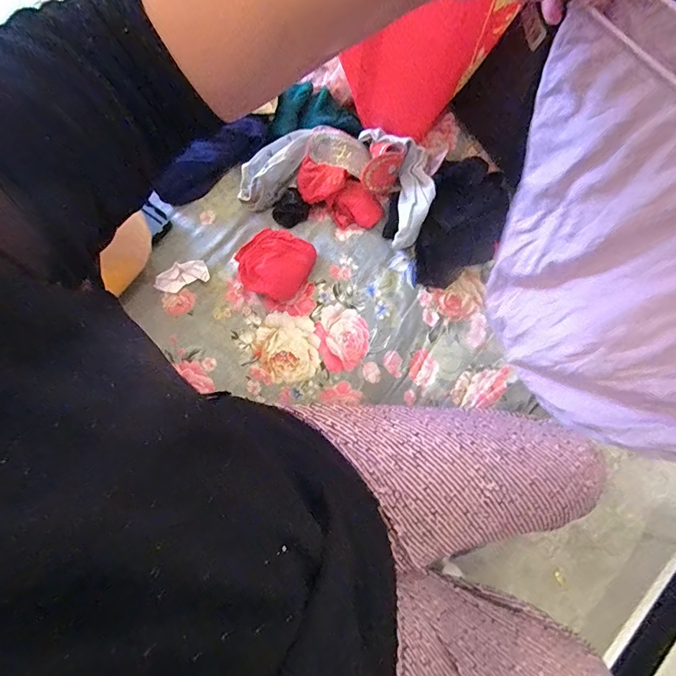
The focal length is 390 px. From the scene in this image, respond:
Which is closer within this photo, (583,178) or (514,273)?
(583,178)

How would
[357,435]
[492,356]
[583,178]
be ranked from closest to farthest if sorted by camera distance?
[583,178], [357,435], [492,356]

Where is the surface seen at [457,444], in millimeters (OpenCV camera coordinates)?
(134, 120, 436)

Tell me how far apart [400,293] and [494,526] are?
314mm

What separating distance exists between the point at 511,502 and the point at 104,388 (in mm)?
414

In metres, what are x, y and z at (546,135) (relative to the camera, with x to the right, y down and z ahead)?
(0.173, -0.168, 0.322)

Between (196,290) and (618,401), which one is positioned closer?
(618,401)

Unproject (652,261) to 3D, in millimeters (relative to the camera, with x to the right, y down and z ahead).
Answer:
(237, -57, 292)

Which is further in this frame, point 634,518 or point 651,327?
point 634,518

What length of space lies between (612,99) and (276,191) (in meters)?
0.428

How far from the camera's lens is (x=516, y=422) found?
48.2 cm

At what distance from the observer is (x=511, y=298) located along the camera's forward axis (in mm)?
430

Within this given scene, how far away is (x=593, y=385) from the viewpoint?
14.44 inches

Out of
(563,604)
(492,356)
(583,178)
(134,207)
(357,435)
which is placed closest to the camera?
(134,207)

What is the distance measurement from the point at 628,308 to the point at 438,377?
0.871 feet

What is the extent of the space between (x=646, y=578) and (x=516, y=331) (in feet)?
2.433

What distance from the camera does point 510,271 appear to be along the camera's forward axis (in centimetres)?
40.8

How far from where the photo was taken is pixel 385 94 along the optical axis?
524 mm

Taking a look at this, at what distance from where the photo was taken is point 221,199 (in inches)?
24.43

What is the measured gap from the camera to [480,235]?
543 millimetres

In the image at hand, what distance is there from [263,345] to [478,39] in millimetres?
470

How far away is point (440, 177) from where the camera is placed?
55.5 cm

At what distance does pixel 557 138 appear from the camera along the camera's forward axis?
1.023 feet
